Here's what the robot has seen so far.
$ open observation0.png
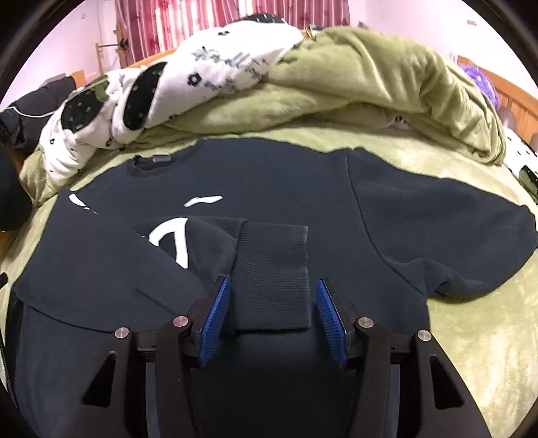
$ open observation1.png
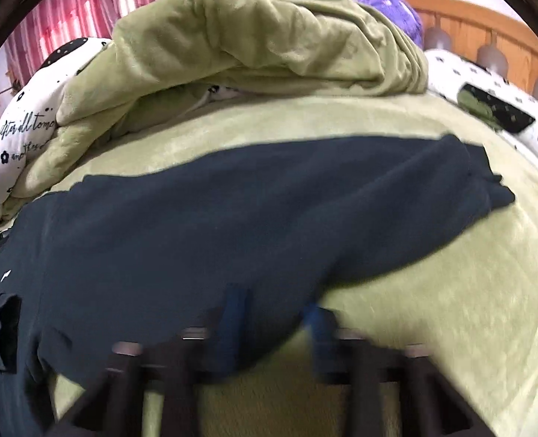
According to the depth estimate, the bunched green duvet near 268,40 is 26.1 cm from the camera.
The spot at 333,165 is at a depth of 17.2 cm.
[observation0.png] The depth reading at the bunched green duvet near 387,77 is 26.6 cm.
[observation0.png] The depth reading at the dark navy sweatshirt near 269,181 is 24.3 cm.
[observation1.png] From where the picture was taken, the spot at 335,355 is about 6.9 cm away.
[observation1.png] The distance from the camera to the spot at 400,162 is 16.8 cm.
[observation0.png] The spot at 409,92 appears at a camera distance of 27.5 cm.
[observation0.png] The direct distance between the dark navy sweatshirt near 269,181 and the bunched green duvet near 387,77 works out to 31.6 cm.
